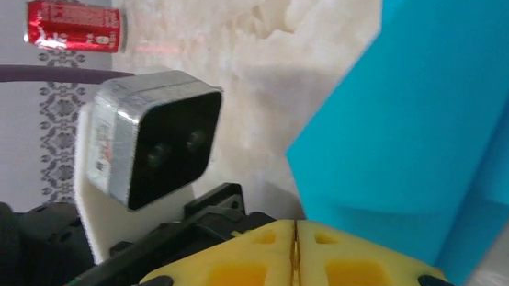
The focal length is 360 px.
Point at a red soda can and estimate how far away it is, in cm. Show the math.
Pixel: (58, 24)
Edges: (73, 50), (77, 3)
Span in pixels = sqrt((77 - 73)^2 + (50 - 3)^2) = 47 px
Real span: about 6.2 cm
Distance from the camera = focal length * real span / span in pixels = 360 * 6.2 / 47 = 47.5 cm
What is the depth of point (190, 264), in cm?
6.8
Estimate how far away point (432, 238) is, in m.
0.110
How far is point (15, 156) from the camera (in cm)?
60.1
